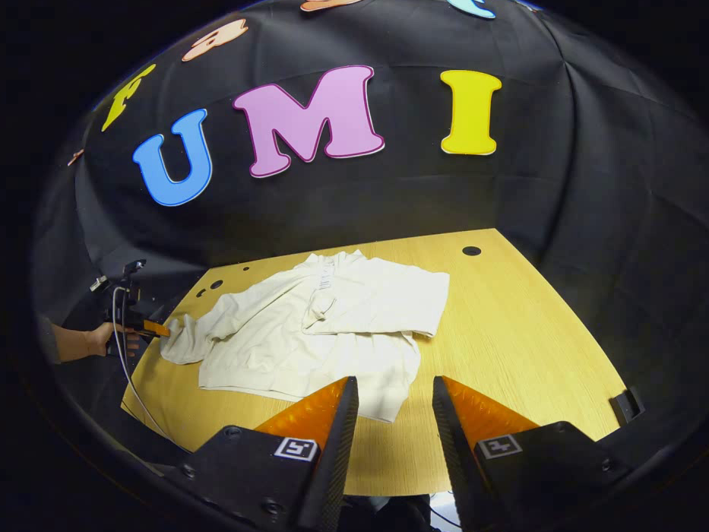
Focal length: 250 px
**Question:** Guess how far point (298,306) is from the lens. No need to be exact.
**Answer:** 59cm.

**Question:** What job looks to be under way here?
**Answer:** Someone seems to be folding a piece of clothing using hand-held grippers.

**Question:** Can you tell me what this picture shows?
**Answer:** A fisheye view over a wooden table shows a cream long-sleeved garment, partly folded, with gripper jaws in the foreground, a hand holding another device at the left, and colorful letters on a black backdrop.

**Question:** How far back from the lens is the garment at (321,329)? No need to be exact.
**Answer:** Somewhere near 49cm.

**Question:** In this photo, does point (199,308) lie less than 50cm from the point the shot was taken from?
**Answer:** no

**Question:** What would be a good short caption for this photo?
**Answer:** Folding a cream top with grippers

